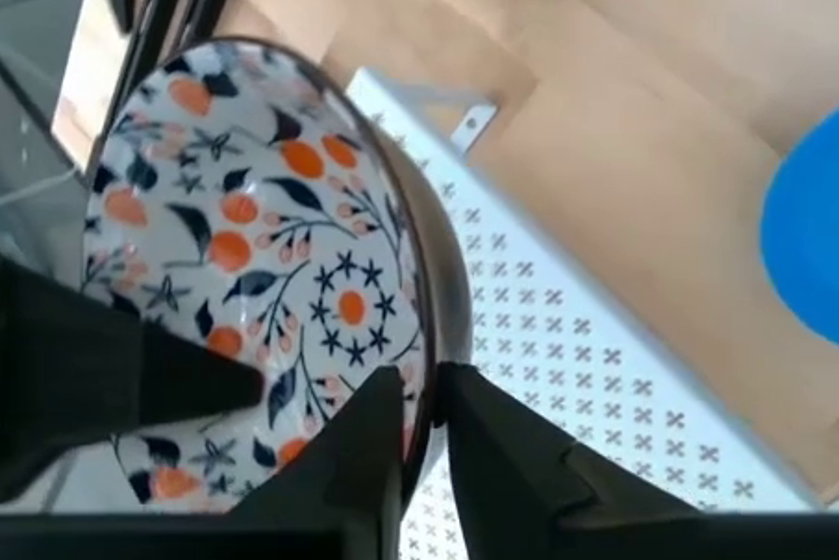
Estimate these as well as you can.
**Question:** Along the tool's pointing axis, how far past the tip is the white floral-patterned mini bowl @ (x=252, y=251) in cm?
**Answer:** around 7.4cm

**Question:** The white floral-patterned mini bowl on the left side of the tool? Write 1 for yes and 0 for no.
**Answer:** 1

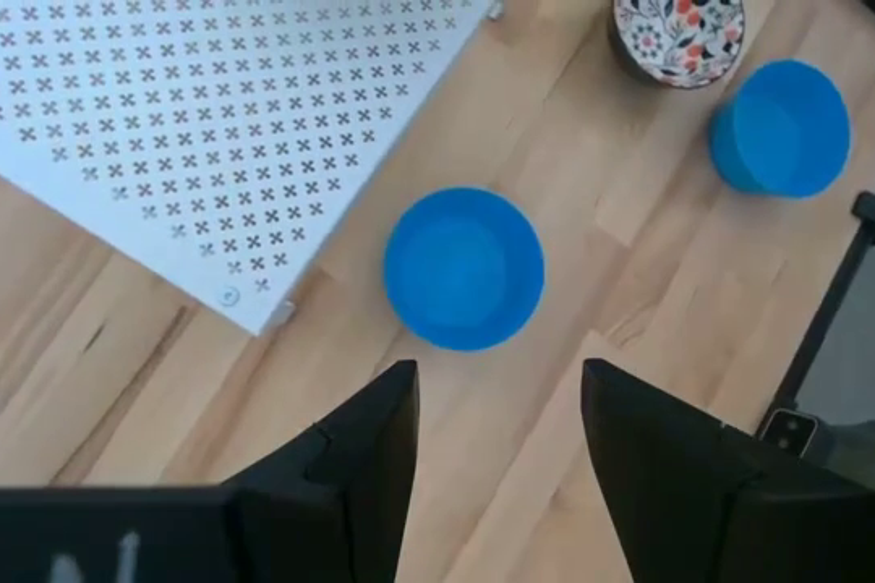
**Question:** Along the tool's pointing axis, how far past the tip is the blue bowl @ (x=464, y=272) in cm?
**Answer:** around 31.2cm

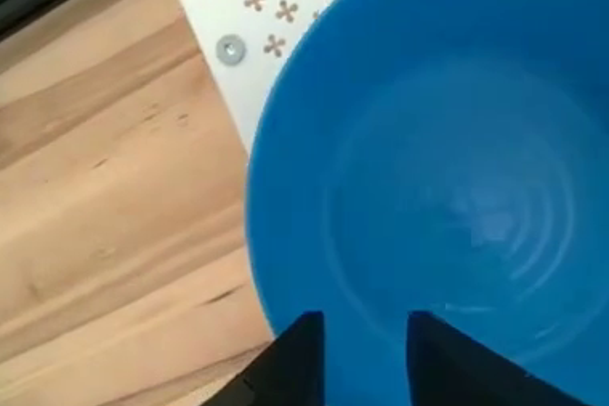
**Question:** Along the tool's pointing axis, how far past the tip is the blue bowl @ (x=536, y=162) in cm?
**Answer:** around 6.7cm

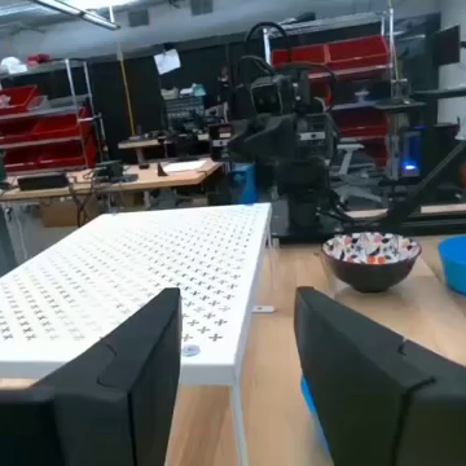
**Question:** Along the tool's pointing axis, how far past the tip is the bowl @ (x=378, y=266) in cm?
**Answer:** around 35.7cm

